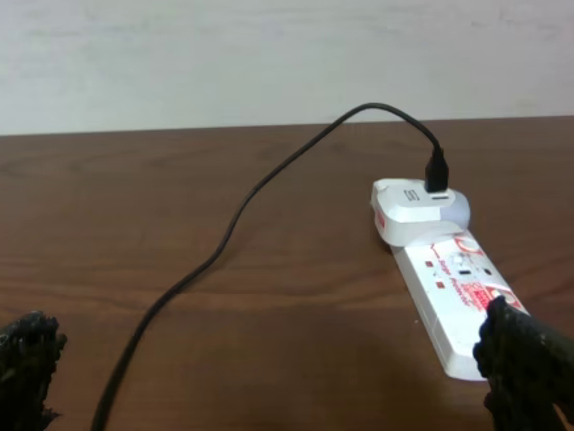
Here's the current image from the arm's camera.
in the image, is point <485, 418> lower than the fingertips yes
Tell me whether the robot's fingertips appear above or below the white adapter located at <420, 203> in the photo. below
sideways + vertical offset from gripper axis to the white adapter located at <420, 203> 0.124 meters to the right; 0.073 meters down
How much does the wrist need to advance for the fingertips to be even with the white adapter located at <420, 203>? 0.223 meters
